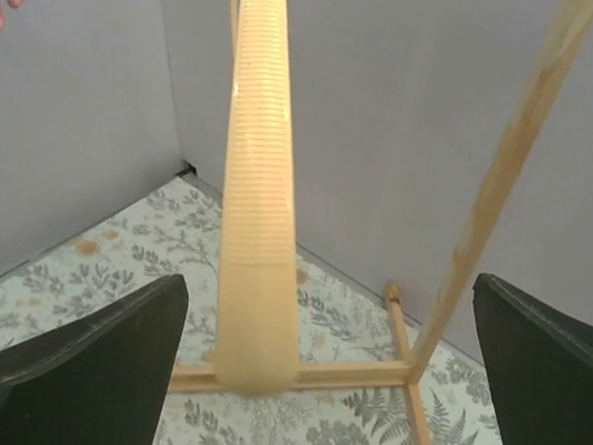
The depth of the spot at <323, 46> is 0.571 m.
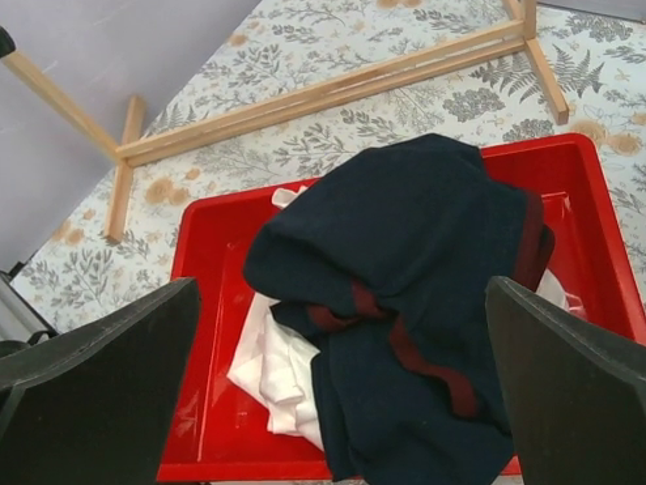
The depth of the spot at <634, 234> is 0.484 m.
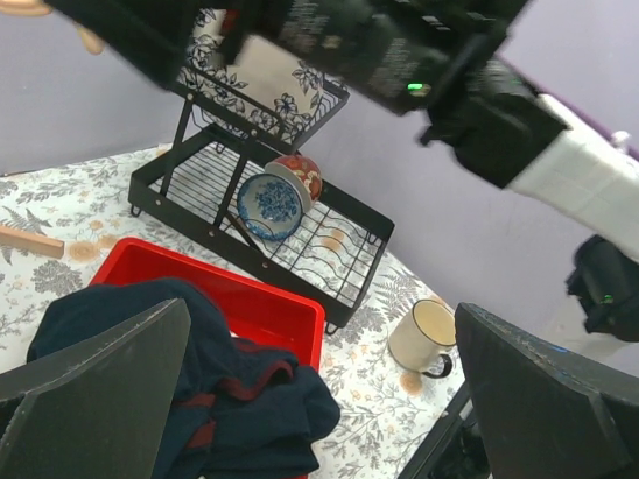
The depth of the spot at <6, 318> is 0.540 m.
